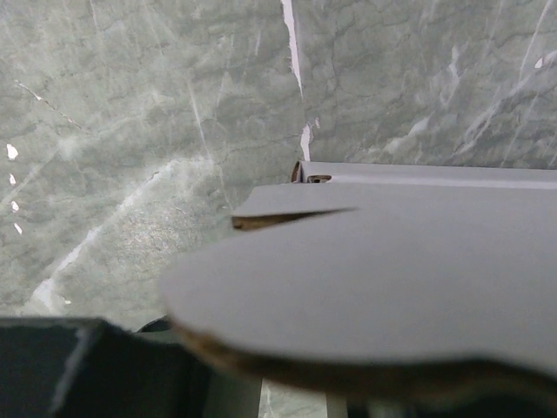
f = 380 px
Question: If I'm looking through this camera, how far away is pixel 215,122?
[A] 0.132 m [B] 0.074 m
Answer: [A]

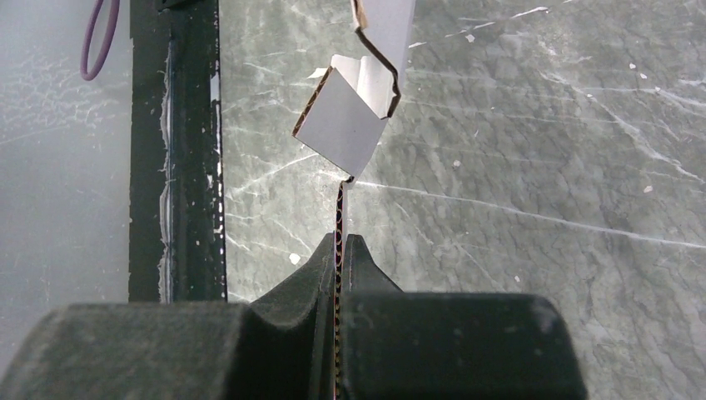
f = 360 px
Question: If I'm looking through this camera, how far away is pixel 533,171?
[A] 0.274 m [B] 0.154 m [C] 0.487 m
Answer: [A]

